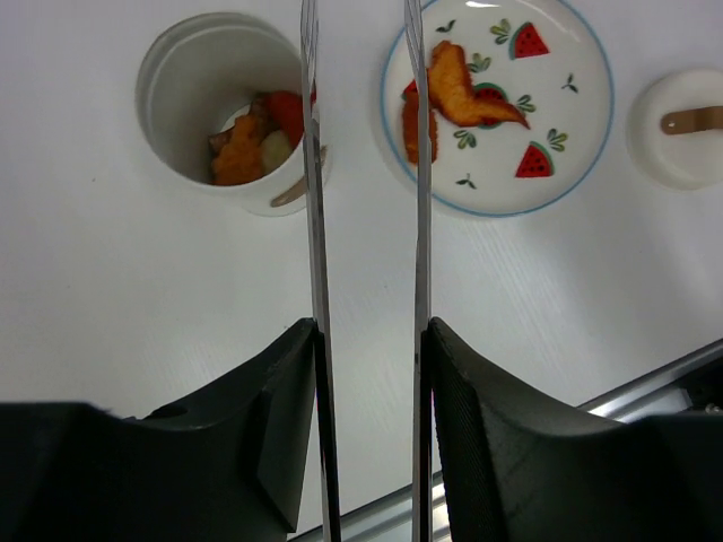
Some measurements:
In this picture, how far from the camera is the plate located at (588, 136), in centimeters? Around 39.5 centimeters
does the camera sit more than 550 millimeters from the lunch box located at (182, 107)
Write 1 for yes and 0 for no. 0
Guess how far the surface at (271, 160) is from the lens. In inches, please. Around 14.0 inches
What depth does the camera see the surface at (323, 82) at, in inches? Around 15.7 inches
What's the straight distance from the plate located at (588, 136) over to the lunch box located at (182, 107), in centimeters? Around 34.0 centimeters
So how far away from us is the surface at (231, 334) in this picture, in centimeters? Around 40.5 centimeters
